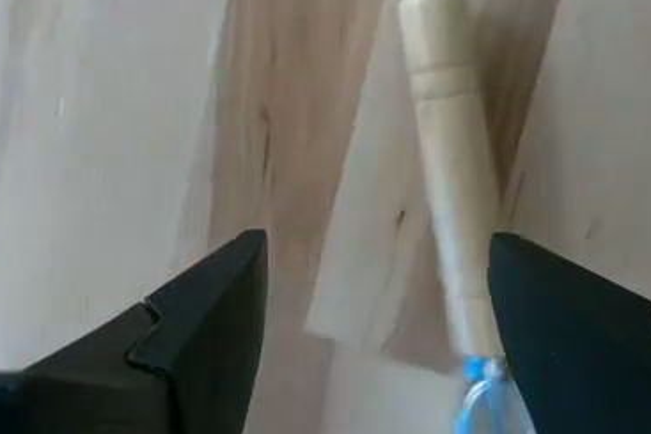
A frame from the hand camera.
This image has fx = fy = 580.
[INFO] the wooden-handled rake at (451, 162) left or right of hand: right
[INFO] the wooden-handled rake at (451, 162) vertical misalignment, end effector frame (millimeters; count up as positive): 5
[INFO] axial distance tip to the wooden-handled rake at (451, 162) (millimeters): 47
